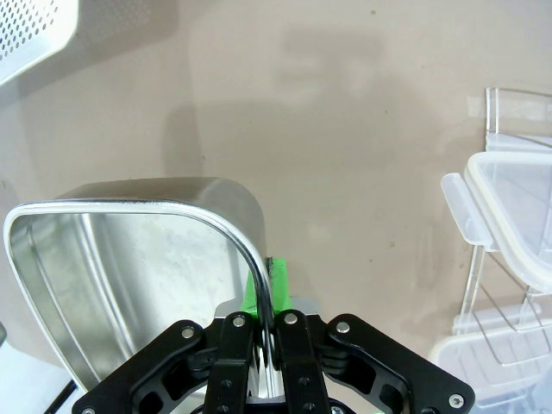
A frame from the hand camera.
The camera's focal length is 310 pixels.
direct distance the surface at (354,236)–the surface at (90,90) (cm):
30.5
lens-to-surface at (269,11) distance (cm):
22.8
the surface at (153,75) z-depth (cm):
25.8
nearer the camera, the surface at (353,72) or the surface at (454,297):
surface at (353,72)
